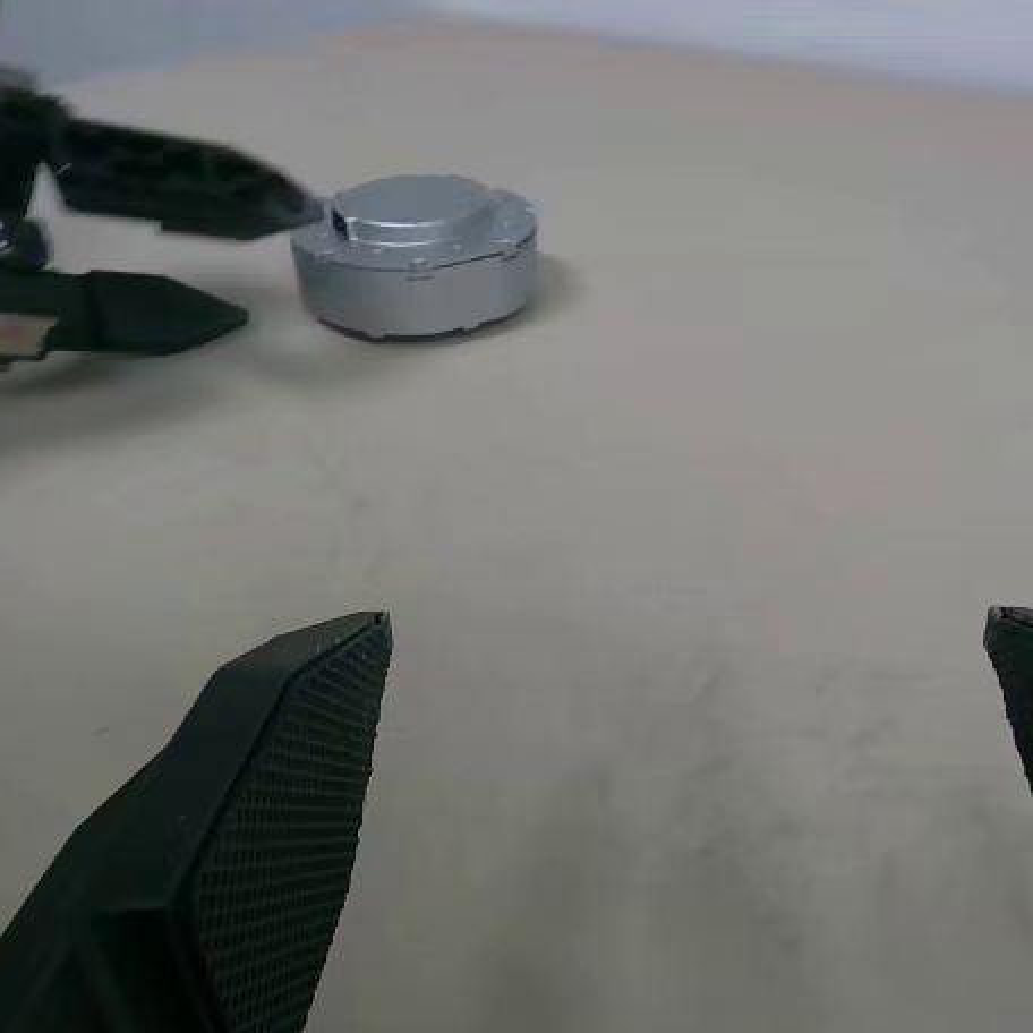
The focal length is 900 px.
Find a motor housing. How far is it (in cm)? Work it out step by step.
Position in the image: (417, 293)
Opposite edges: (293, 257), (535, 257)
Size in pixels = 535 - 293 = 242 px
True size ≈ 8.7 cm
Distance = focal length * true size / size in pixels = 900 * 8.7 / 242 = 32.4 cm
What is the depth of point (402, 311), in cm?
31.6
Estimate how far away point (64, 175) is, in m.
0.252
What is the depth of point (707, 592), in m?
0.216
